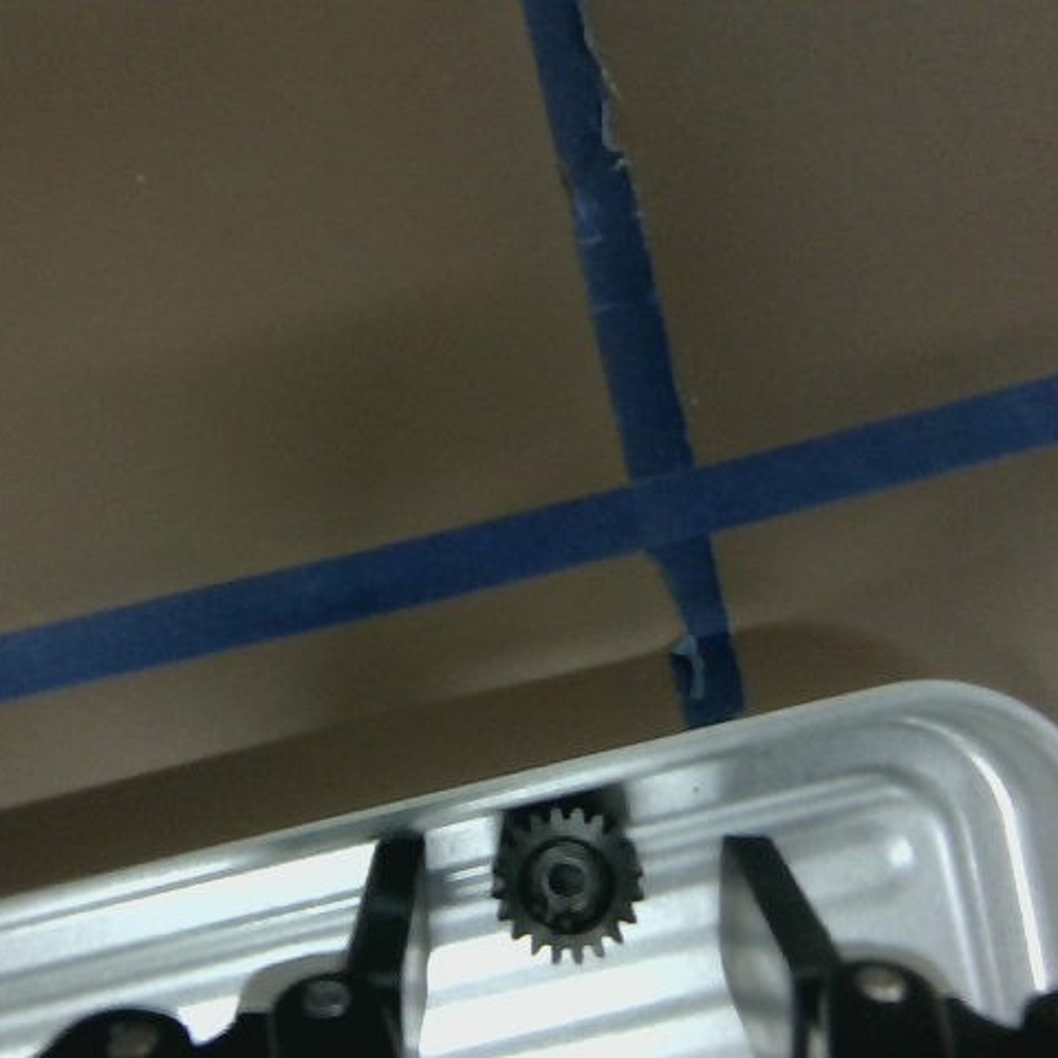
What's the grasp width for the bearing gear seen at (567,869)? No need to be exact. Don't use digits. two centimetres
